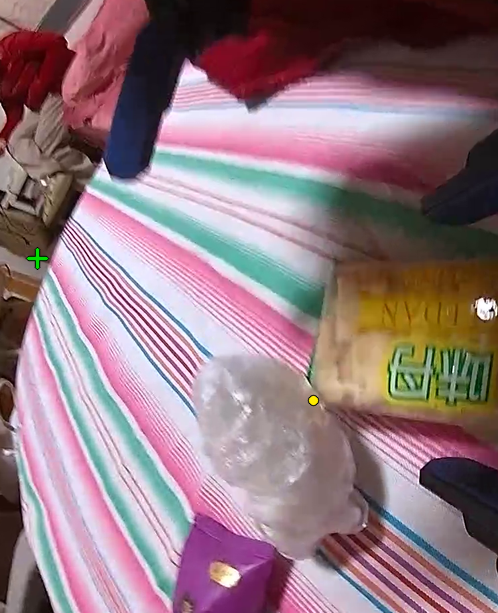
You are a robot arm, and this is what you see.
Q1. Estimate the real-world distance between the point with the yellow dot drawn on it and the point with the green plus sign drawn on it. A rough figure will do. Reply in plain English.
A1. ~231 cm

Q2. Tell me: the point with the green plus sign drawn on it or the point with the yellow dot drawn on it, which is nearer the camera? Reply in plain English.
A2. The point with the yellow dot drawn on it is closer.

